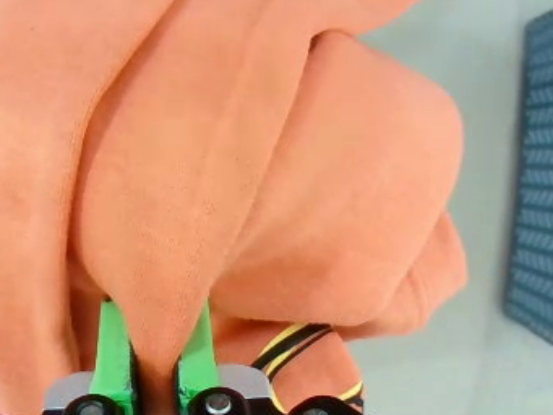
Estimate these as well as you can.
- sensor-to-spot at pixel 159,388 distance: 12.8 cm.
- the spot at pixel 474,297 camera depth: 51.2 cm.
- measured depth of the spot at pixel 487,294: 51.5 cm.
